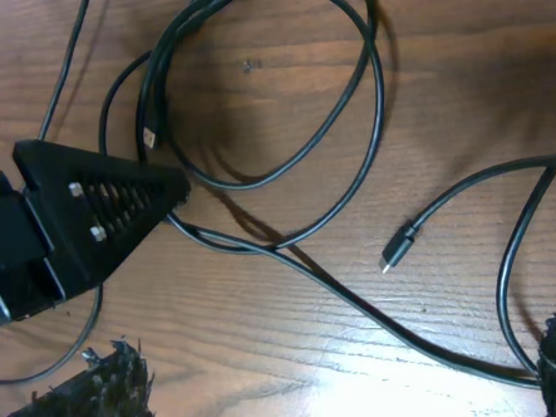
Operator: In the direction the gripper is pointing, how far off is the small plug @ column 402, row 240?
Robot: 12.8 centimeters.
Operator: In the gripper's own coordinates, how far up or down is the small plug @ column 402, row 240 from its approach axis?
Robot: Down 3.0 centimeters.
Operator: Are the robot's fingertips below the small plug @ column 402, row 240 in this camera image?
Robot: Yes.
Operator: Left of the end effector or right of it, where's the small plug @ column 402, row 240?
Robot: Right.
